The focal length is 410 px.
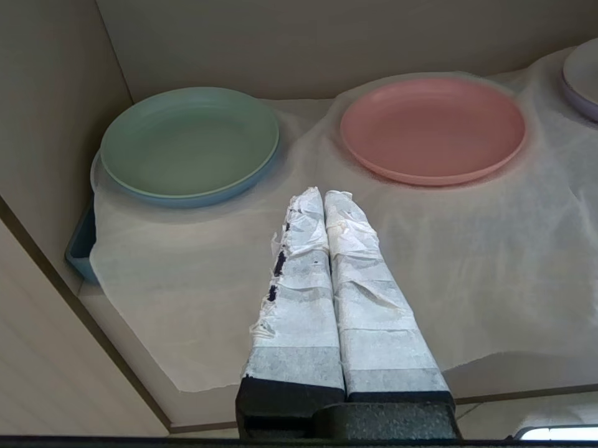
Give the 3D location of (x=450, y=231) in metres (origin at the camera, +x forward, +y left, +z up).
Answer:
(0.405, -0.150, -0.007)

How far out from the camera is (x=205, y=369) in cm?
50.4

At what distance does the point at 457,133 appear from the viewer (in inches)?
18.51

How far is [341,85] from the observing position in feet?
2.093

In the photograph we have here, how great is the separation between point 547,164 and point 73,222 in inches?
19.41

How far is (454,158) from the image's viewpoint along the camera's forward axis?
437 millimetres

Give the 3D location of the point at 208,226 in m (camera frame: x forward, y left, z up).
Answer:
(0.389, 0.087, -0.003)

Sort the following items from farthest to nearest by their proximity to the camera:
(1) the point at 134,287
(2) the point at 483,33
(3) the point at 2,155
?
(2) the point at 483,33
(1) the point at 134,287
(3) the point at 2,155

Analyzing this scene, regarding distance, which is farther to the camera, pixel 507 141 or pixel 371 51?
pixel 371 51

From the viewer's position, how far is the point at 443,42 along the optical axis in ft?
1.996

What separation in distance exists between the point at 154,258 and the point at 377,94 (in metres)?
0.346

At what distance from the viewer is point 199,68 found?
0.609m

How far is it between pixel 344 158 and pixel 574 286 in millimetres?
280

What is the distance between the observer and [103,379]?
1.636 feet

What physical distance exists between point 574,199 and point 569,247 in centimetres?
4.9

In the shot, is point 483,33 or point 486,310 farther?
point 483,33

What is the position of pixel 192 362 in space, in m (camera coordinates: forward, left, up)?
(0.489, 0.129, -0.169)

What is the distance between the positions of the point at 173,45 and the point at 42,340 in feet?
1.405

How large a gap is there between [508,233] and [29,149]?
46.0cm

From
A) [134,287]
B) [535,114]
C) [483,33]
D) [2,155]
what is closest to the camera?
[2,155]

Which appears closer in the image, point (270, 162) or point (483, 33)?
point (270, 162)

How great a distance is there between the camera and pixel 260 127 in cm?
48.7

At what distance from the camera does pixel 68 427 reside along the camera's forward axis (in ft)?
1.967
